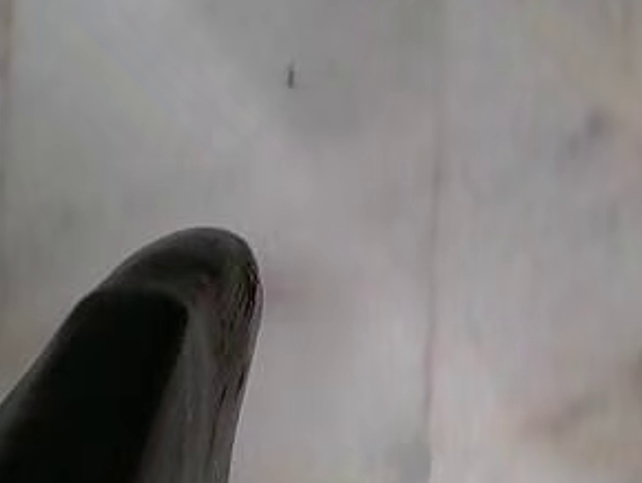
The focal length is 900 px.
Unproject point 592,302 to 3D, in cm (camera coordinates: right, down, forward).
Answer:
(19.9, 4.4, 64.1)

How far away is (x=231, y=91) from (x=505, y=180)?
205mm

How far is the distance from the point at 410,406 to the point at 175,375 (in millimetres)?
581

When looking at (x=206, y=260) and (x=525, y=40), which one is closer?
(x=206, y=260)

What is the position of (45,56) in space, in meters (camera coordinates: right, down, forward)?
(-0.190, -0.128, 0.619)

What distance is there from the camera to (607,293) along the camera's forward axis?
64.2 centimetres

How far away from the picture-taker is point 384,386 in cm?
63.3

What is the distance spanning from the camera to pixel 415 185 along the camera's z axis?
62.9 cm

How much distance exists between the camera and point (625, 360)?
644mm

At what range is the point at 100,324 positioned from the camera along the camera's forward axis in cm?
7.3

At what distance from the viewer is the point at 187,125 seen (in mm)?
622

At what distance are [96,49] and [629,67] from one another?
380 mm

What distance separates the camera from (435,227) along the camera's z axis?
24.82 inches

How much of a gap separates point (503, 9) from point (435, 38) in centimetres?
5.4

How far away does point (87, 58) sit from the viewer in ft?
2.033

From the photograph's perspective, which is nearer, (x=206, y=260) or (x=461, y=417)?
(x=206, y=260)

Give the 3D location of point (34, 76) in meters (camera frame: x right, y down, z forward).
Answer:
(-0.197, -0.114, 0.619)

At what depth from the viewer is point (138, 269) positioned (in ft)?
0.275

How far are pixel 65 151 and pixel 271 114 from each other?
0.145 m

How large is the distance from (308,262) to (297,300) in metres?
0.028

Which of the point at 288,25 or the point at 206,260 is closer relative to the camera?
the point at 206,260
